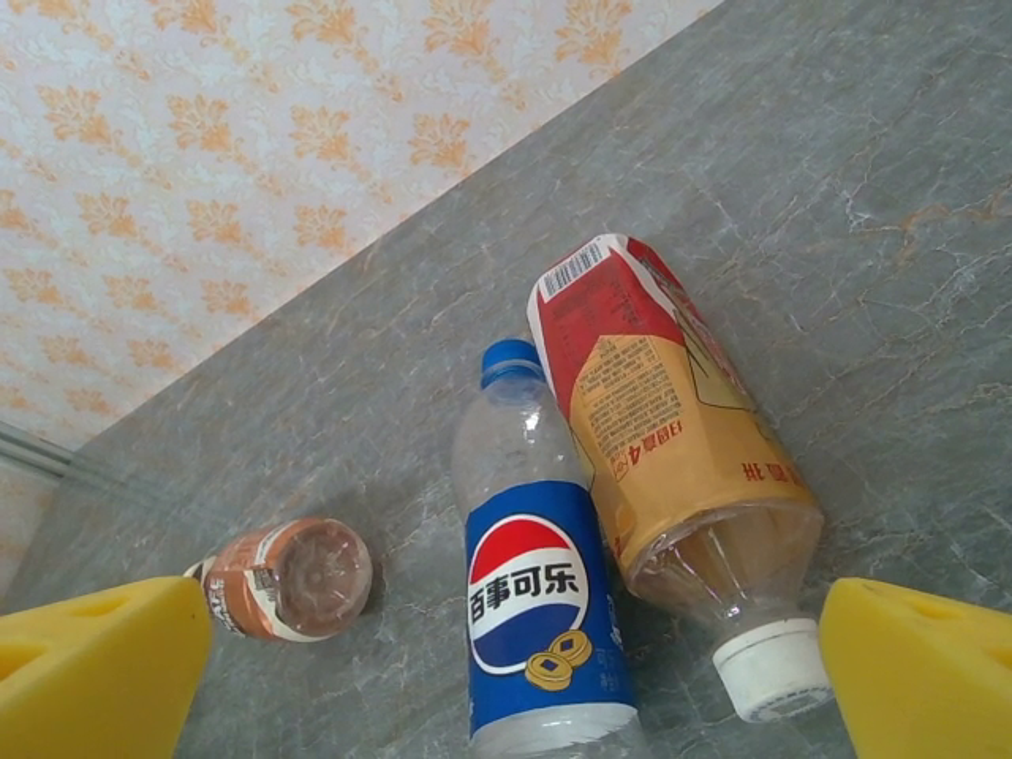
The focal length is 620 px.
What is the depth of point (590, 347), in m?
0.23
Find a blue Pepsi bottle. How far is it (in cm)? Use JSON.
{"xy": [549, 679], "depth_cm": 18.3}
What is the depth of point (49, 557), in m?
0.65
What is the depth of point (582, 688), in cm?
18.1
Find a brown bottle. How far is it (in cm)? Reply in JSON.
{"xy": [293, 581], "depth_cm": 28.6}
